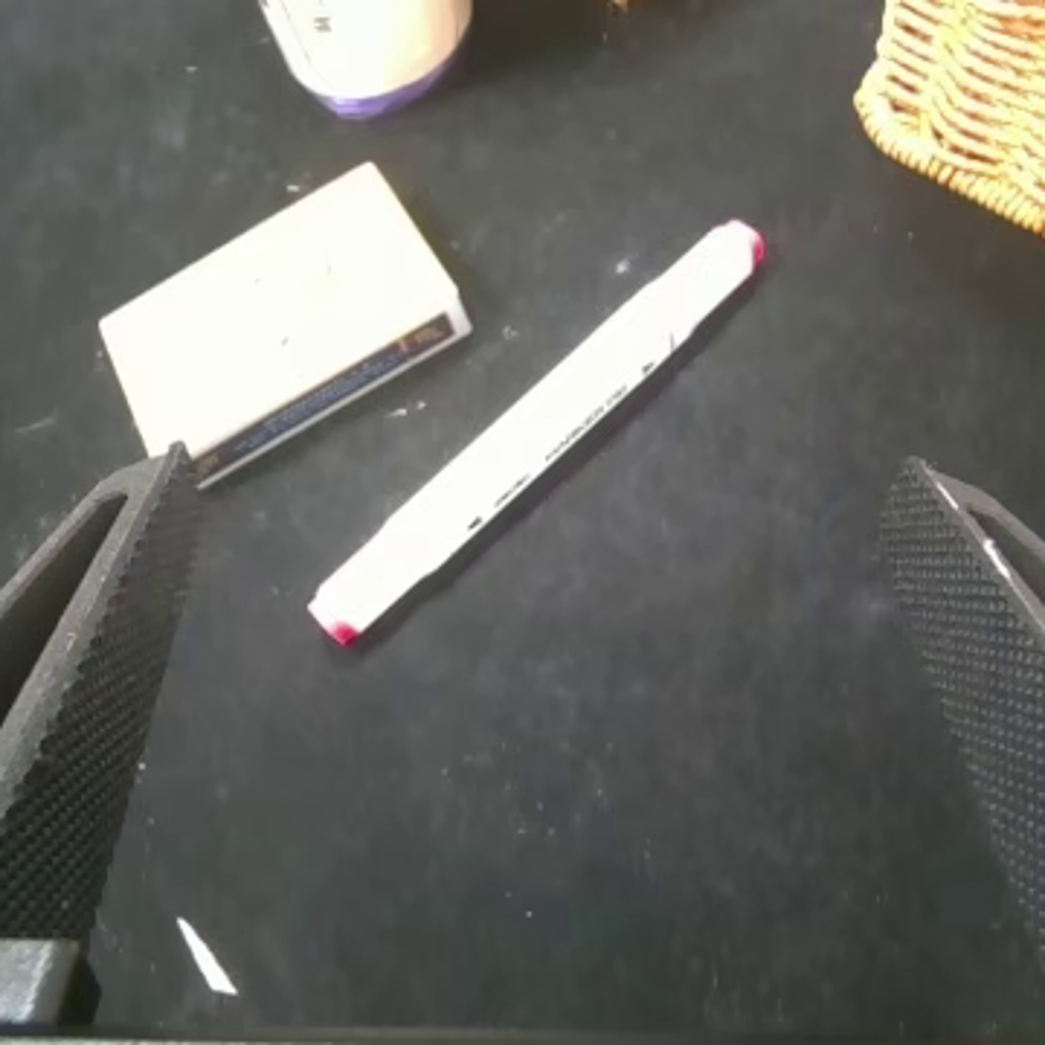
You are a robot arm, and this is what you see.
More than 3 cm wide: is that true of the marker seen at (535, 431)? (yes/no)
No.
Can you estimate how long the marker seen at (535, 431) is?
I'd guess 15.0 cm.
